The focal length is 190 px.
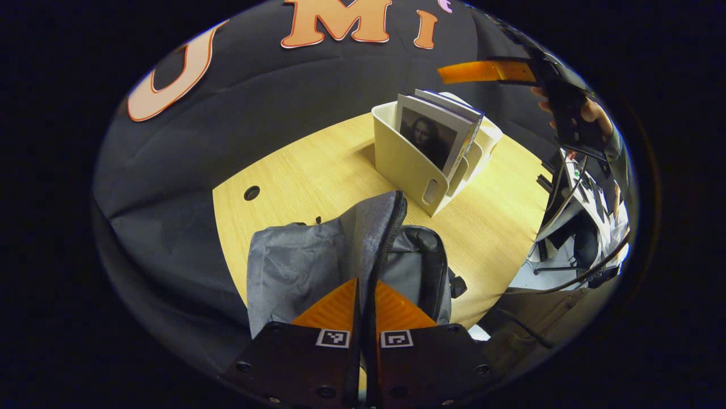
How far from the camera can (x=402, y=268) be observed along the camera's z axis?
1.059 feet

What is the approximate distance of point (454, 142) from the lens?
26.9cm

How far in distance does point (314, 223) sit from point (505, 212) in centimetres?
51.9

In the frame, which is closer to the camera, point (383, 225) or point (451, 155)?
point (383, 225)

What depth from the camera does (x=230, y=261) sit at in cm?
35.9

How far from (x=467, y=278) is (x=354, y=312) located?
0.34 metres

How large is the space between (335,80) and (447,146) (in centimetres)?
47.1

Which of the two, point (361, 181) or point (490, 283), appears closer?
point (490, 283)

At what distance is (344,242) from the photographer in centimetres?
35.0

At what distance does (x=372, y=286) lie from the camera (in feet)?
0.38

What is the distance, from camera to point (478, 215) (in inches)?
15.76

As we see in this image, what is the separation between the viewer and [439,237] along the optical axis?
0.33 metres

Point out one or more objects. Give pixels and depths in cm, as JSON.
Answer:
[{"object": "wooden counter", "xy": [294, 176], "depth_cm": 50.4}, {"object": "schoolbag", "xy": [340, 255], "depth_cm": 33.8}]

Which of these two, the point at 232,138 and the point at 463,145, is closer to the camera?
the point at 463,145

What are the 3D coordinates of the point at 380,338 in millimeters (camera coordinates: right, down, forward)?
(9, 66, 61)

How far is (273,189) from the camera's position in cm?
48.0

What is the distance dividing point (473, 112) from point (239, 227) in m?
0.63

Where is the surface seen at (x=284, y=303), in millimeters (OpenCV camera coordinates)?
(-143, 200, 272)
